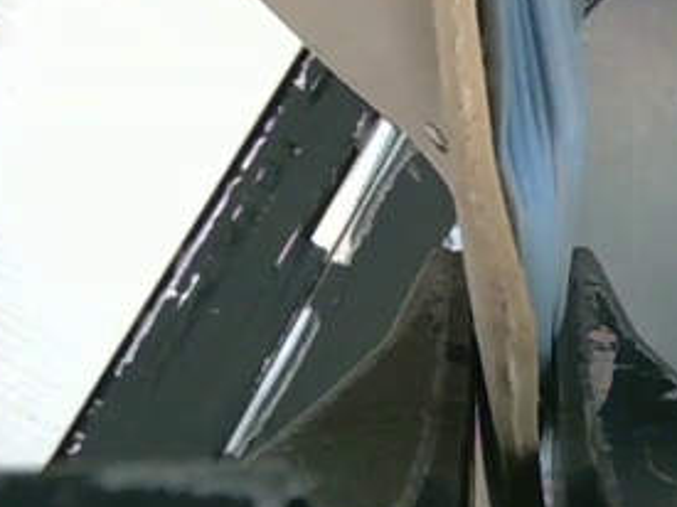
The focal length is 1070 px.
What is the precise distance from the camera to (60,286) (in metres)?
0.445

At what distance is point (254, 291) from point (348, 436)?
1.324 ft

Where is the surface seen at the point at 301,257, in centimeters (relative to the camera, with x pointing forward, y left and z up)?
(49.8, 1.5, -0.1)

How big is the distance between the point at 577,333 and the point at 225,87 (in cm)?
38.2

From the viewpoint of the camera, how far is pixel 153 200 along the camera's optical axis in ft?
1.510

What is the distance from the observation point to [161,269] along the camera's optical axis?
465 millimetres

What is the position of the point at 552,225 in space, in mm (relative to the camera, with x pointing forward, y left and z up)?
(110, -22, 3)

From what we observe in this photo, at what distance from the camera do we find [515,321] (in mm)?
107

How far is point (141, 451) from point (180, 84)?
5.96 inches

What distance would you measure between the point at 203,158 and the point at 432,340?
14.65 inches

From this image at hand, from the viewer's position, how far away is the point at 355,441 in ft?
0.274

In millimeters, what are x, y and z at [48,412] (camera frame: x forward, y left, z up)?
(447, 109, -59)

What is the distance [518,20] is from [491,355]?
0.034 metres

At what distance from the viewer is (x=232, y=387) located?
48.5 centimetres

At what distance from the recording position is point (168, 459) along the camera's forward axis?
47.3 centimetres

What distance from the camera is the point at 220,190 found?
0.476 meters

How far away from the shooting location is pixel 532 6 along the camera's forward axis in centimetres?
10.4

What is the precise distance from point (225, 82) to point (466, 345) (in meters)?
0.380
